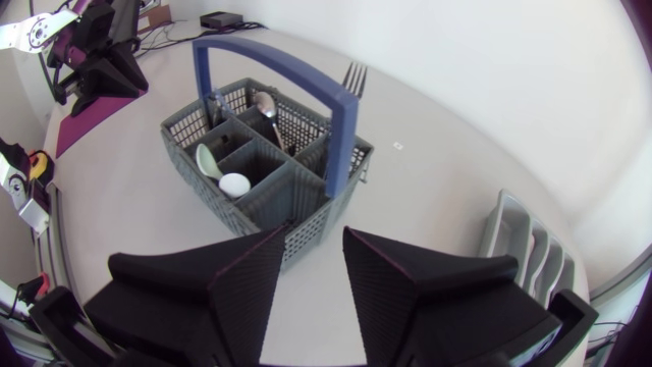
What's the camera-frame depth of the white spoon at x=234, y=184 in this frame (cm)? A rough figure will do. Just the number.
19
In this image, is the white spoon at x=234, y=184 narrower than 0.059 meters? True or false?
True.
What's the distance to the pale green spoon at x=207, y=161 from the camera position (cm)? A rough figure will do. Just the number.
20
